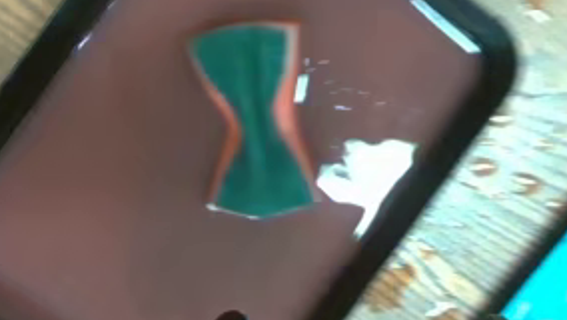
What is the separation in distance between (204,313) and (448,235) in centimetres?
13.4

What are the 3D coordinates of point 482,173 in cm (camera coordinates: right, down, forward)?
(10.7, 0.7, 34.1)

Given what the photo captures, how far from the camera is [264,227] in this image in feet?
1.112

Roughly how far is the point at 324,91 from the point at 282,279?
9.9 centimetres

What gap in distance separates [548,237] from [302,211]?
0.451ft

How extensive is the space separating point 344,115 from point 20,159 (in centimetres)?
15.9

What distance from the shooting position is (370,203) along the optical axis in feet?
1.110

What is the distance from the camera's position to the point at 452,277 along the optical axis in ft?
1.145

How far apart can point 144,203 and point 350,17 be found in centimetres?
13.9

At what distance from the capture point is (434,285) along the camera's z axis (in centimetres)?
34.9

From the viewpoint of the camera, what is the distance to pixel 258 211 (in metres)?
0.332

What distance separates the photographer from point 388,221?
1.114 feet

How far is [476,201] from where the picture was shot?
34.4 centimetres

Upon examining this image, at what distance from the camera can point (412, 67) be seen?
0.328m

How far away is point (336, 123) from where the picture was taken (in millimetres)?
332

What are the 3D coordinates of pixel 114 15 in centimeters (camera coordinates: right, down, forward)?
(-8.1, -7.0, 32.2)

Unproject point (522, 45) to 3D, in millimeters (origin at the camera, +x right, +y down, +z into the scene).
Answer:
(128, -61, 332)

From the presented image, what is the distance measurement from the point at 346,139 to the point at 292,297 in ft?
0.284
